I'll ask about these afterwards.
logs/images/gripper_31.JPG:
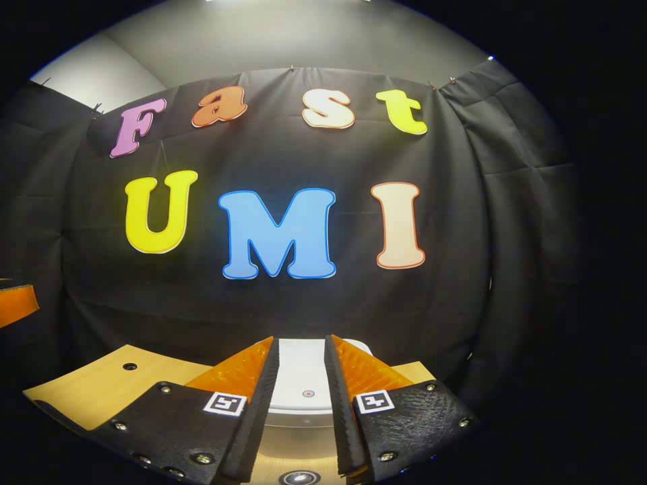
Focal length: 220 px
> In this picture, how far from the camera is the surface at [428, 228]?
657 mm
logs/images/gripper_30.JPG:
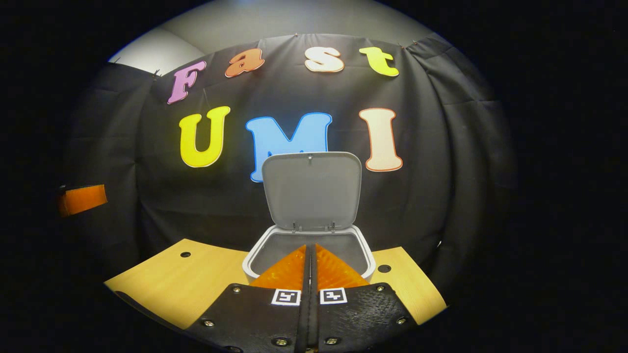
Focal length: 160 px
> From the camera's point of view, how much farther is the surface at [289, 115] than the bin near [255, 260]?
336 mm
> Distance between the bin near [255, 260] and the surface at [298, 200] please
171 mm
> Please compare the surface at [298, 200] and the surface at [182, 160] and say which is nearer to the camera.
the surface at [298, 200]
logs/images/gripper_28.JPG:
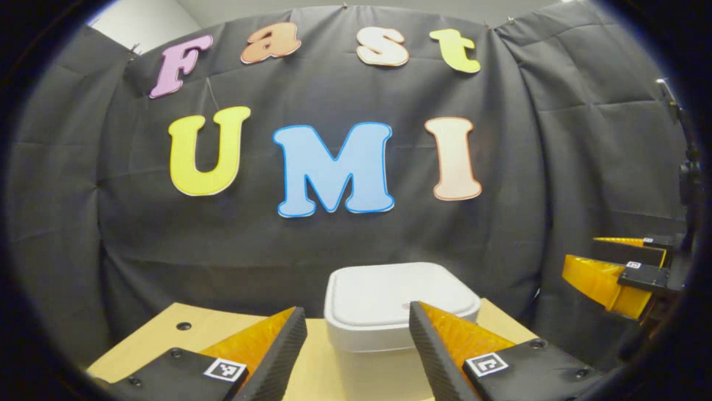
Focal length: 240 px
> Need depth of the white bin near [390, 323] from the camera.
264 mm
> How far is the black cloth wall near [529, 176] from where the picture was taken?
763 mm
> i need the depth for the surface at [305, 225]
772 mm
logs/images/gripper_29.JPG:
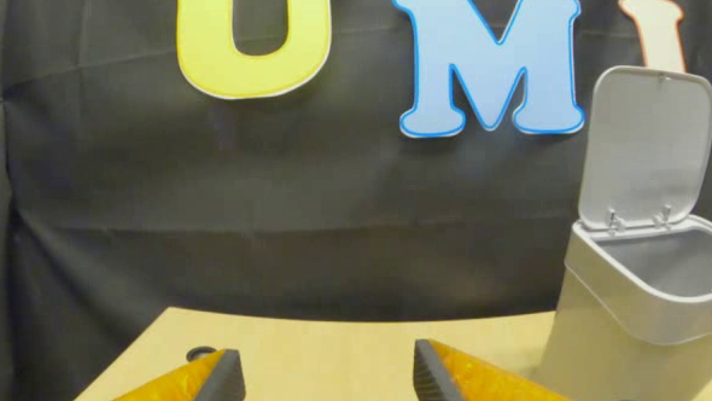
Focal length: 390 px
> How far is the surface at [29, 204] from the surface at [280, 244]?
695 mm
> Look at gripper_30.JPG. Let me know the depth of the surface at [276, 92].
551 mm
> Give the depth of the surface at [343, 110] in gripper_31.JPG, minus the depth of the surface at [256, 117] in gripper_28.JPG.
-106 mm
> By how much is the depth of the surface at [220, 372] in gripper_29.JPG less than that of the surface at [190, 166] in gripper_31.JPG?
440 mm
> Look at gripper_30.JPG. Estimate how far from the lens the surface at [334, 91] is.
556 mm
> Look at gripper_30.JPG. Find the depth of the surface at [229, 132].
562 mm
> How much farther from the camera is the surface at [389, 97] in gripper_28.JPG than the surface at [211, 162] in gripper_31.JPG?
230 mm
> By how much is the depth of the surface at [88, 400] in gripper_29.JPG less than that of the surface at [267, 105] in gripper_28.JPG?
322 mm
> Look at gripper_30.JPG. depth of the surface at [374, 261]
203 mm
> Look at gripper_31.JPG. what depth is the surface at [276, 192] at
604 mm
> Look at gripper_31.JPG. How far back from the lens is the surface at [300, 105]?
619 mm
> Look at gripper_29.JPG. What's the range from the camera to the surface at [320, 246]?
773 mm
